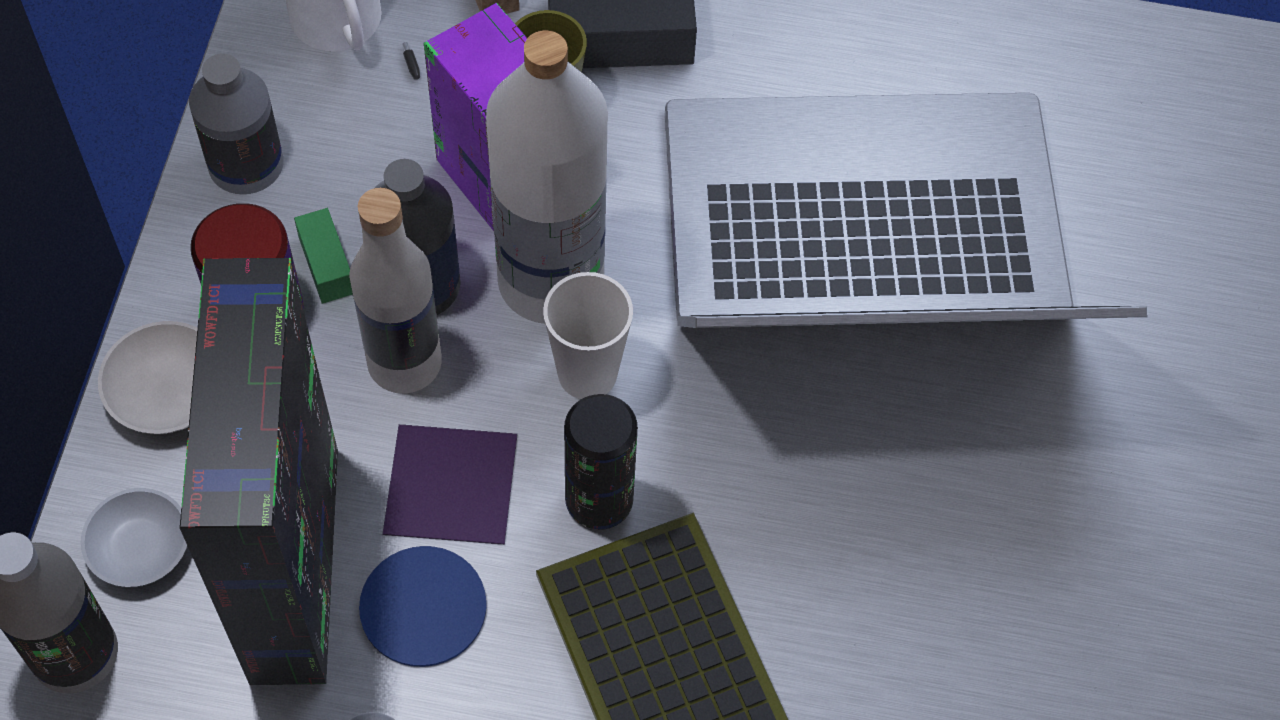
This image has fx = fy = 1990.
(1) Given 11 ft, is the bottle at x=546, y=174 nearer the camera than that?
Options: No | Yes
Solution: Yes
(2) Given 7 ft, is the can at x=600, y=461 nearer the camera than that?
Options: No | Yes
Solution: Yes
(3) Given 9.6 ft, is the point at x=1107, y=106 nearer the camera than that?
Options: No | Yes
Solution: Yes
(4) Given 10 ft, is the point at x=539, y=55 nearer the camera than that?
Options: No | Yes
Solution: Yes
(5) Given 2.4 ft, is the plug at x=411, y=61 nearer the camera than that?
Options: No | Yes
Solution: No
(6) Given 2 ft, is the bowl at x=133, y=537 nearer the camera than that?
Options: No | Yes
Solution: No
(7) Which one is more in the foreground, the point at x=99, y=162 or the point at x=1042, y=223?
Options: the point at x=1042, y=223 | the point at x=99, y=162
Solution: the point at x=1042, y=223
